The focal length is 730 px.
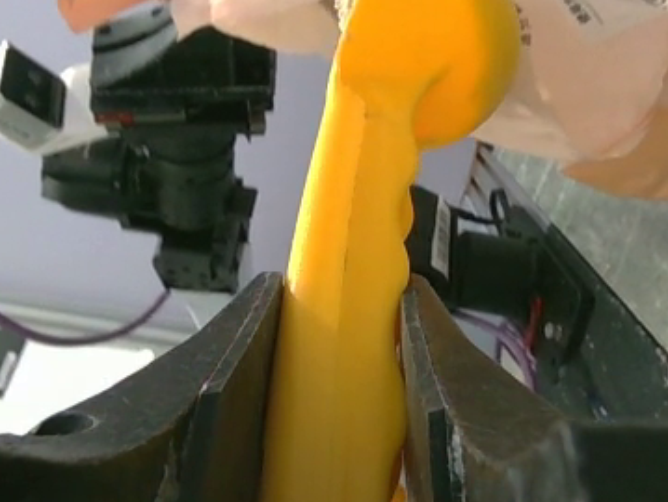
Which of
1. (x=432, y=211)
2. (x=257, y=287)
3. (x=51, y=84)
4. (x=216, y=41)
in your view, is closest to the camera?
(x=257, y=287)

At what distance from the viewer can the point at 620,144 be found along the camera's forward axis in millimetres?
257

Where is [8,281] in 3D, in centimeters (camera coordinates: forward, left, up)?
(86.7, 37.6, -3.4)

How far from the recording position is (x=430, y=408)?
8.1 centimetres

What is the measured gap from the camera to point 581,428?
0.03m

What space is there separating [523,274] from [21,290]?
23.64 inches

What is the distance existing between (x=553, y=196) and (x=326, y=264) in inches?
19.13

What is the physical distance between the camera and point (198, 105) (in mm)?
405

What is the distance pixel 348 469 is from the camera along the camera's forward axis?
0.12m

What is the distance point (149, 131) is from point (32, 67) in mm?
73

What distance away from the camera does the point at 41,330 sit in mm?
873

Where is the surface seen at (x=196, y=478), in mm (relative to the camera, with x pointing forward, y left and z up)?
(71, 13, -21)

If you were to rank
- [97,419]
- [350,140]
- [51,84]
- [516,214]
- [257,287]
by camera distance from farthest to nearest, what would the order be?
[516,214] > [51,84] > [350,140] > [257,287] > [97,419]

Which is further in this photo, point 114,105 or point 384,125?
point 114,105

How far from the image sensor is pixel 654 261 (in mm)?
408

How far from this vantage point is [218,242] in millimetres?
521

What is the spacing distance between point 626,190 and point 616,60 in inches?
3.59

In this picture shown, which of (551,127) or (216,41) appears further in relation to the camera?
(216,41)

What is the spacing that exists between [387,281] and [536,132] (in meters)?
0.13

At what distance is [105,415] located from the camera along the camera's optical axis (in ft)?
0.25

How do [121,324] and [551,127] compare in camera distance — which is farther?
[121,324]

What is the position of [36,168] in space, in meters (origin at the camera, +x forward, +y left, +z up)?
(0.815, 0.328, 0.092)

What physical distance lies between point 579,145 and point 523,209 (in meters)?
0.40
